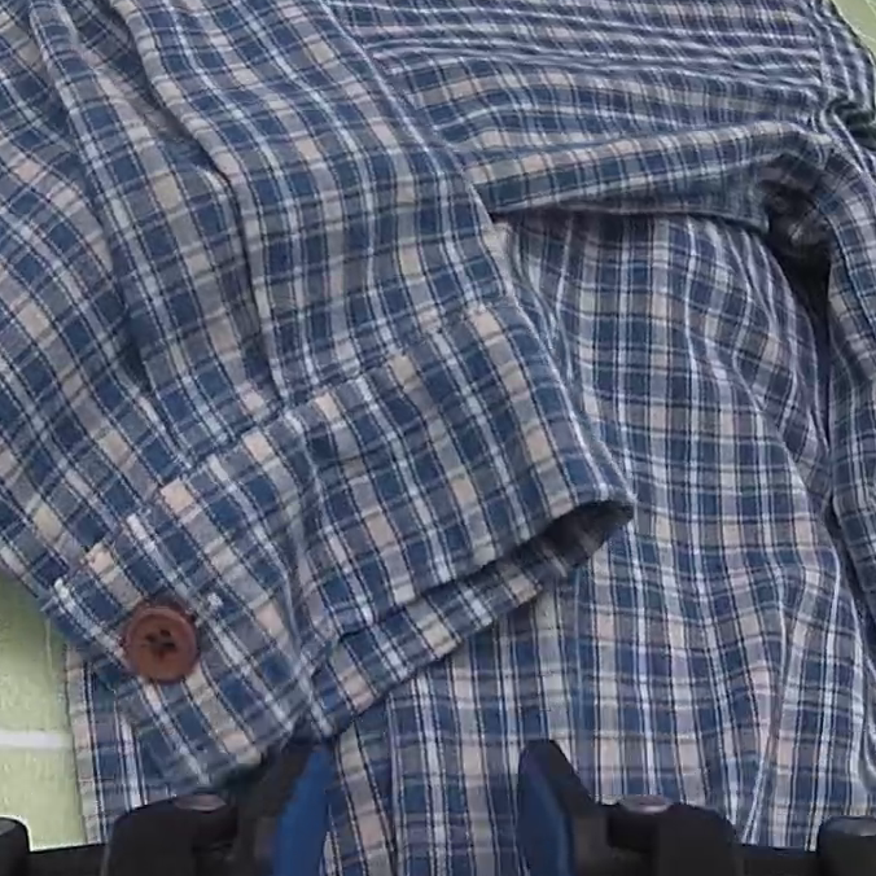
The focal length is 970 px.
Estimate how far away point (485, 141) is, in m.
0.201
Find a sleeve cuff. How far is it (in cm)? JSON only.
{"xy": [297, 591], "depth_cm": 16.6}
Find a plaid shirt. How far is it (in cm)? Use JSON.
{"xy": [426, 138], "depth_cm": 17.9}
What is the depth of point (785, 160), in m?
0.231
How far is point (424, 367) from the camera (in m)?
0.170
